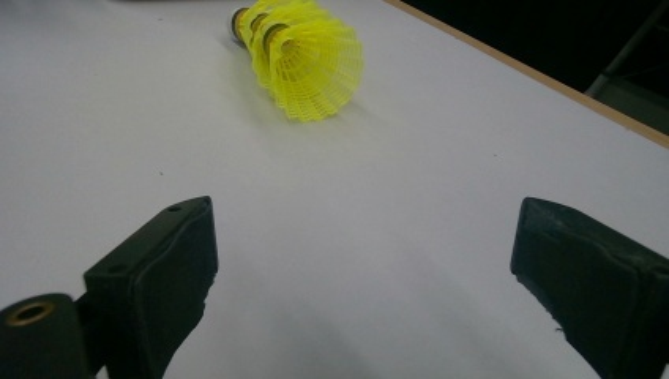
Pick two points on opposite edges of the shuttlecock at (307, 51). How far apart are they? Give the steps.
Real size ≈ 6.9 cm
Endpoints: (256, 76), (353, 30)
Apparent size = √((353 - 256)² + (76 - 30)²) = 107 px
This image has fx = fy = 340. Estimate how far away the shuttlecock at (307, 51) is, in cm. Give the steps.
Depth = focal length × real size / apparent size = 340 × 6.9 / 107 = 21.9 cm
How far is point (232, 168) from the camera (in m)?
0.185
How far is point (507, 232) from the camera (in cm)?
19.1
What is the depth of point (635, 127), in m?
0.373
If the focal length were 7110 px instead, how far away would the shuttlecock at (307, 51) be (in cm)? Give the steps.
Depth = focal length × real size / apparent size = 7110 × 6.9 / 107 = 458.5 cm
